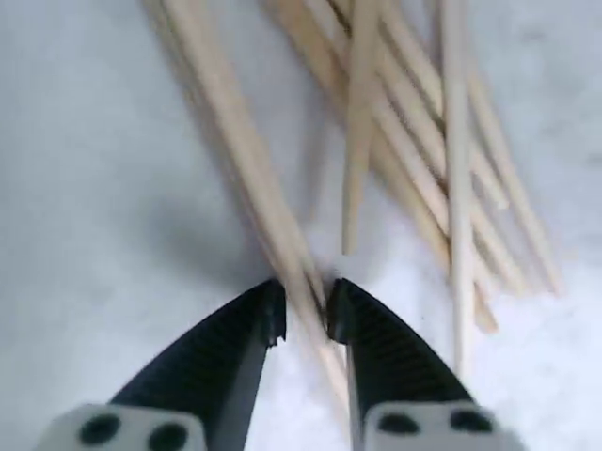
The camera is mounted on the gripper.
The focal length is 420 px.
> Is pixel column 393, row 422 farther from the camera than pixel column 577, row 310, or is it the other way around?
Pixel column 577, row 310.
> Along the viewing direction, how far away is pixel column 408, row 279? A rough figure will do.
Approx. 0.14 m.
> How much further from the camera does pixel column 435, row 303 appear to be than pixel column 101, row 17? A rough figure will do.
Approx. 0.04 m.
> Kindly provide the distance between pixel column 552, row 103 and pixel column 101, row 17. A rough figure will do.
Approx. 0.13 m.
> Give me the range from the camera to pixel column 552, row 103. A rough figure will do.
Approx. 0.13 m.
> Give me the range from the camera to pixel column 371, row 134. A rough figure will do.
Approx. 0.12 m.
